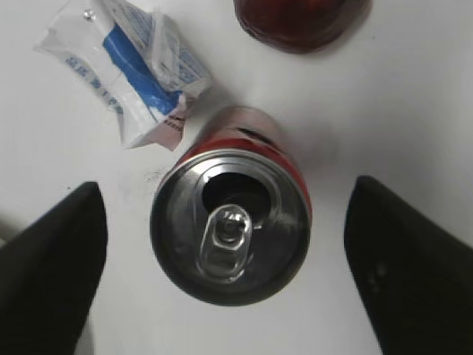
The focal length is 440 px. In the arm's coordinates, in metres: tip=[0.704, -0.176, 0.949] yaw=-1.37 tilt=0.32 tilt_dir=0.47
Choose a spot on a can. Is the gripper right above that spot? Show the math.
Can: at (231, 216)
Going straight down, the gripper lands at: (233, 191)
Gap right in the picture ~ -0.001 m
Gap up in the picture ~ -0.008 m
Picture right, in the arm's axes = (cos(yaw), sin(yaw)) = (cos(-1.37), sin(-1.37)) = (0.199, -0.980)
Picture up, in the arm's axes = (-sin(yaw), cos(yaw)) = (0.980, 0.199)
Move = gap right * picture right + gap up * picture up = -0.001 * (0.199, -0.980) + (-0.008) * (0.980, 0.199) = (-0.008, -0.001) m
New position = tip + move = (0.704, -0.176) + (-0.008, -0.001) = (0.696, -0.177) m
Distance to move = sqrt((-0.008)**2 + (-0.001)**2) = 0.008 m
Lined up (within 0.02 m)? 0.008 < 0.02, so yes
